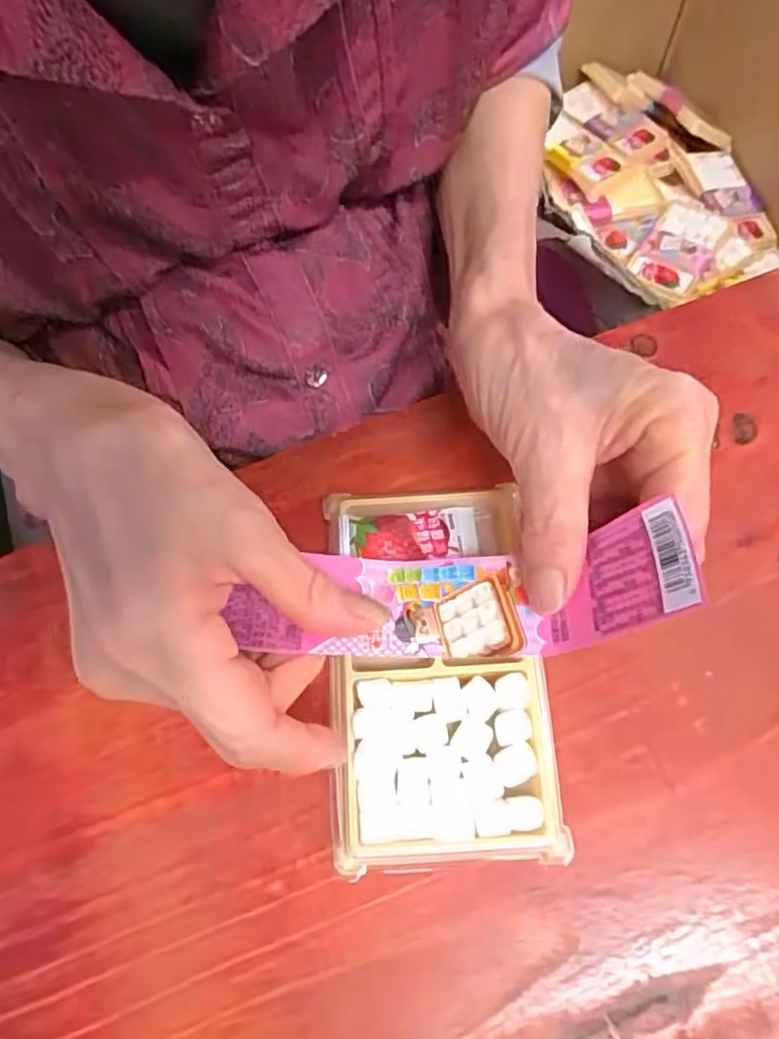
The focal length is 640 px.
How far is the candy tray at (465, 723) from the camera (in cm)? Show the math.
Edges: (427, 494), (455, 861)
Actual size: about 13.4 cm
Apparent size = sqrt((455 - 427)^2 + (861 - 494)^2) = 368 px
Depth = focal length * actual size / apparent size = 640 * 13.4 / 368 = 23.3 cm
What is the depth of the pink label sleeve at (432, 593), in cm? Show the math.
Edges: (231, 636), (697, 563)
Actual size: about 15.5 cm
Apparent size = sqrt((697 - 231)^2 + (636 - 563)^2) = 472 px
Depth = focal length * actual size / apparent size = 640 * 15.5 / 472 = 21.0 cm
